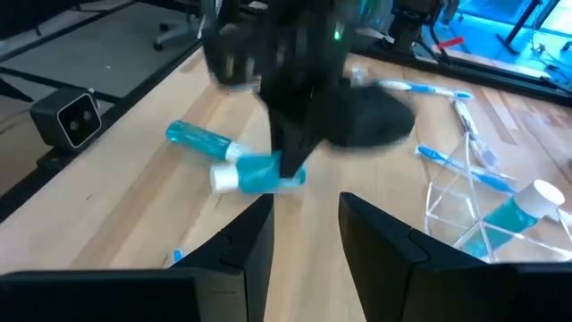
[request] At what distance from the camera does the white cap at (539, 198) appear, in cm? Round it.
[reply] 20 centimeters
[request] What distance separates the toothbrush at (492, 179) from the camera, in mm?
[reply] 353 millimeters
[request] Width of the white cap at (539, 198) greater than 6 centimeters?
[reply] No
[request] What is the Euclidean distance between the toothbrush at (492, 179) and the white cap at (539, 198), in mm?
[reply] 172 millimeters
